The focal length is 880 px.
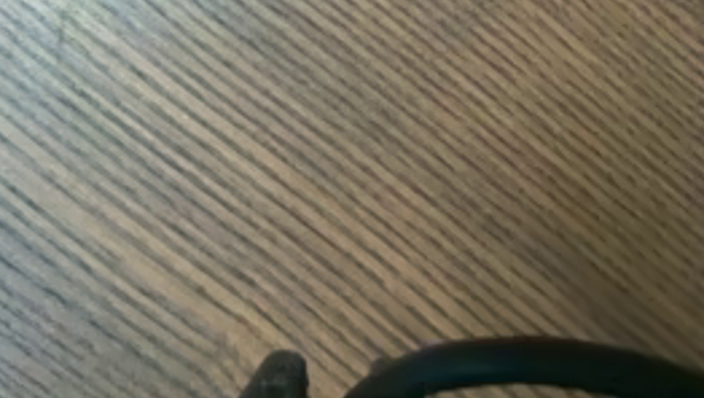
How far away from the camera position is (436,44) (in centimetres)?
14.8

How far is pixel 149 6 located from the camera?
0.485ft

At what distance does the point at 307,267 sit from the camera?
153 millimetres

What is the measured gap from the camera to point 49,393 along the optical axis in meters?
0.156

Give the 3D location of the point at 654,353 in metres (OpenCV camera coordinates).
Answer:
(0.052, 0.026, 0.154)

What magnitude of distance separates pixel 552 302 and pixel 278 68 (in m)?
0.062

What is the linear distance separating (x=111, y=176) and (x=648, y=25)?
0.316 feet

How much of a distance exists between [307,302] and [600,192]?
5.4cm

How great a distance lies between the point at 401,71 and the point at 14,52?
2.64 inches

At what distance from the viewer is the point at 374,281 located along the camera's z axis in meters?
0.153

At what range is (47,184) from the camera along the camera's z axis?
151mm

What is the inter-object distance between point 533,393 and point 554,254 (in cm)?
2.4

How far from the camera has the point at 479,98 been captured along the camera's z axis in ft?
0.490

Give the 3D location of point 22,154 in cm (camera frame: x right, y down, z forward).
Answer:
(-5.7, -0.8, 15.1)

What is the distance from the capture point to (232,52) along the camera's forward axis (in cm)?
14.9

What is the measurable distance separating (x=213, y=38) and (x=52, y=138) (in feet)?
0.108

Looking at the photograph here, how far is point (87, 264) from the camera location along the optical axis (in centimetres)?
15.3

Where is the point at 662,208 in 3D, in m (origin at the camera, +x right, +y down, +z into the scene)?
(0.053, 0.001, 0.152)
